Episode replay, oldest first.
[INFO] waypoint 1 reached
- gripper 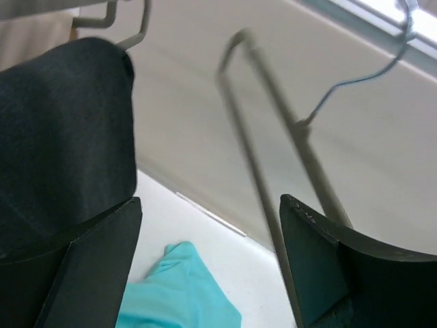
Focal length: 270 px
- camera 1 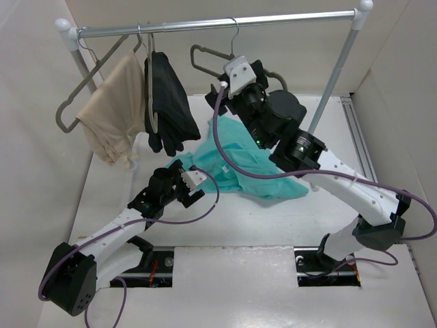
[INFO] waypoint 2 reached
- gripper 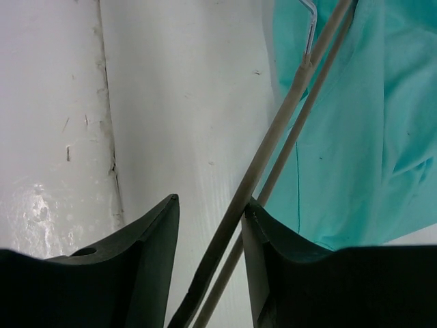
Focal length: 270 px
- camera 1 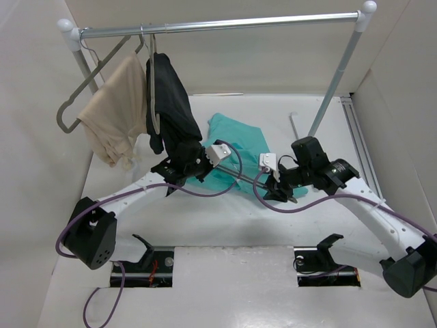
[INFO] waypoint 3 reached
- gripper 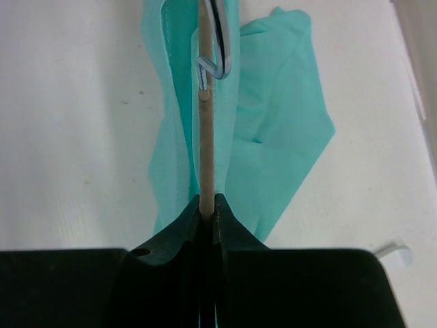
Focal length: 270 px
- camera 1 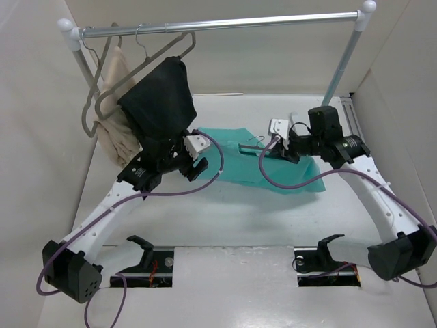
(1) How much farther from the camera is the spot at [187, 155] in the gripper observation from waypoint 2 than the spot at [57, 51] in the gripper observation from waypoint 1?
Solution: 114 mm
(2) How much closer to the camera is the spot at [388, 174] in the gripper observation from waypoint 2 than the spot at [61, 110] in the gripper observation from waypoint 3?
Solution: 71 mm
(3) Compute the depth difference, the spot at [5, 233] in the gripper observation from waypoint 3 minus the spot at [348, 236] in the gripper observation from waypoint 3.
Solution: -113 mm
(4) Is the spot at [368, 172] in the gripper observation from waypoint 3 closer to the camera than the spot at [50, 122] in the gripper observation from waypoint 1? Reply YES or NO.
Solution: NO
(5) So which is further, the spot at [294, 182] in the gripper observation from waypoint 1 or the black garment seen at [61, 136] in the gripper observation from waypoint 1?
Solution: the spot at [294, 182] in the gripper observation from waypoint 1
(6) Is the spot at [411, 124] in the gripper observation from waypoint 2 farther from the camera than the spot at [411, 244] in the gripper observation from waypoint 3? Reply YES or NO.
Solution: NO
